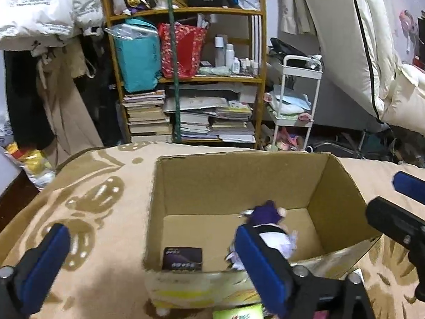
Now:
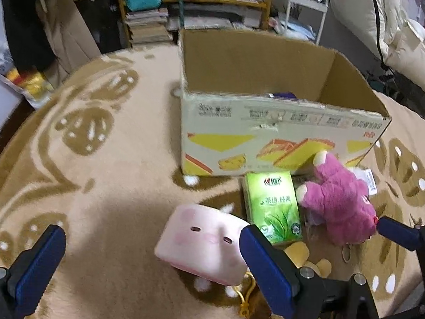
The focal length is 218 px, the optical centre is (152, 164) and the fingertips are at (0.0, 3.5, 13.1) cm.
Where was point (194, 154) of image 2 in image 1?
[161, 298]
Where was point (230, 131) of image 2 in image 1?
[191, 290]
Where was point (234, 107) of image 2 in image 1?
[192, 280]
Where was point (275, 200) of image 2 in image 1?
out of view
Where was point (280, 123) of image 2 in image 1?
[245, 281]
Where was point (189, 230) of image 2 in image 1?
out of view
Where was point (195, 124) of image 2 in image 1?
[156, 286]
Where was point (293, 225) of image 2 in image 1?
out of view
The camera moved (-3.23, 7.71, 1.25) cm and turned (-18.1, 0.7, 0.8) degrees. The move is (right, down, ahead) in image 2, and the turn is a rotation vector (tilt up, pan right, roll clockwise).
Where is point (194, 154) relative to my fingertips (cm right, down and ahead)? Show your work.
Same point in image 1: (161, 298)
Lens distortion: too large to triangulate
Depth ≈ 20.3 cm
Right of the camera = (x - centre x) * depth / focal length = (194 - 152) * 20.3 / 218 = 3.9 cm
Down from the camera = (y - centre y) * depth / focal length = (154 - 164) * 20.3 / 218 = -0.9 cm
Offset = (right, down, depth) - fingertips = (3.9, -0.9, 20.3) - (0.0, 3.5, 13.1) = (3.9, -4.4, 7.2) cm
Would closing now pinch that exact spot? no
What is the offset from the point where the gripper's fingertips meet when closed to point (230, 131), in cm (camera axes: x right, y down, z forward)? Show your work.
Same point in image 1: (191, 290)
Lens distortion: too large to triangulate
Depth ≈ 17.1 cm
Right of the camera ≈ 6.4 cm
Down from the camera ≈ -2.8 cm
Offset = (right, down, depth) - fingertips = (6.4, -2.8, 17.1) - (0.0, 3.5, 13.1) = (6.4, -6.3, 4.0) cm
Would closing now pinch that exact spot? no
